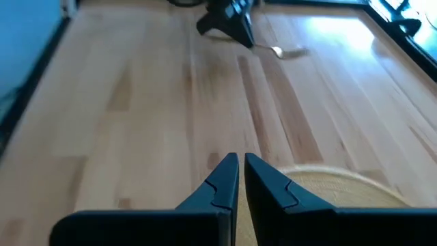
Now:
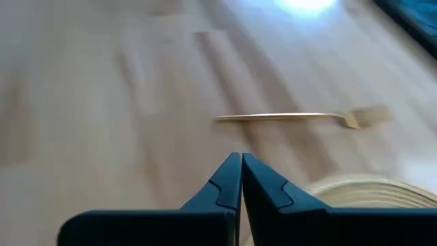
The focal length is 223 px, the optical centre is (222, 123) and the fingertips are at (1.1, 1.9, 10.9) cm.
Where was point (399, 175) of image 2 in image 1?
[375, 177]
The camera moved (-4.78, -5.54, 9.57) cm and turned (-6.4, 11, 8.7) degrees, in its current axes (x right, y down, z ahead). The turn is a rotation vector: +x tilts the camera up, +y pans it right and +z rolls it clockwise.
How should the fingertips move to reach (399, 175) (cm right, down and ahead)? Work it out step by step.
Same point in image 1: (375, 177)
Lens distortion: small
With the camera's turn undone = (375, 177) rotated by (6.4, -11, -8.7) degrees = (321, 129)
Parallax in x = 321 - 399 = -78 px
Pixels from centre = 321 - 222 = 99 px
Depth = (focal length × move right - pixels from centre × move ahead) / parallax = (223 × (-4.78) - 99 × 9.57) / (-78) = (-1065.94 - 947.43) / (-78) = -2013.37 / (-78) = 25.8 cm
Right of the camera ≈ 20.7 cm
Down from the camera ≈ 6.1 cm
Offset = (right, down, depth) - fingertips = (20.7, 6.1, 25.8) - (1.1, 1.9, 10.9) = (19.6, 4.2, 14.9) cm
Between the fingers? no
